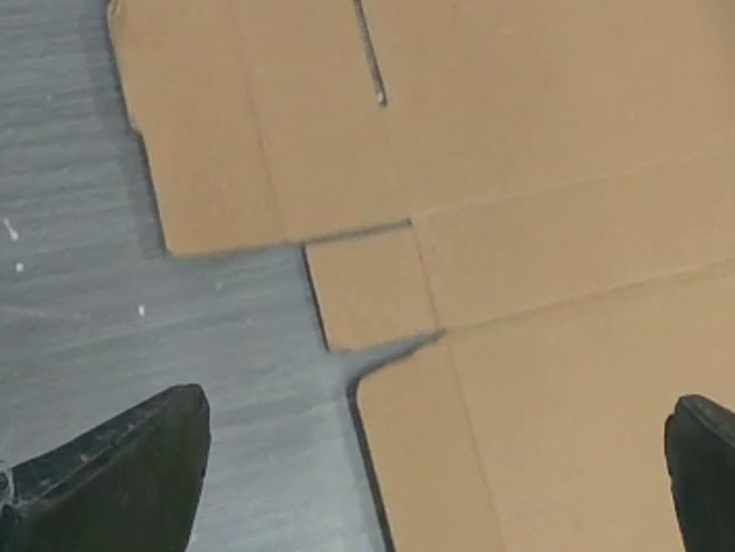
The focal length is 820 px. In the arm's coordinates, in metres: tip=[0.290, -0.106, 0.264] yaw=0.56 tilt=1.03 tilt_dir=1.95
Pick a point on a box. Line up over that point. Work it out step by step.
Box: pixel (572, 73)
Spot straight below the gripper: (286, 402)
Gap right in the picture ≈ 0.150 m
Gap up in the picture ≈ 0.182 m
Picture right, in the arm's axes = (cos(yaw), sin(yaw)) = (cos(0.56), sin(0.56)) = (0.847, 0.531)
Picture up, in the arm's axes = (-sin(yaw), cos(yaw)) = (-0.531, 0.847)
Move = gap right · picture right + gap up · picture up = 0.150 · (0.847, 0.531) + 0.182 · (-0.531, 0.847) = (0.030, 0.234) m
New position = tip + move = (0.290, -0.106) + (0.030, 0.234) = (0.320, 0.128) m
Distance to move = √(0.030² + 0.234²) = 0.236 m
Already lined up (within 0.02 m)? 0.236 ≥ 0.02, so no
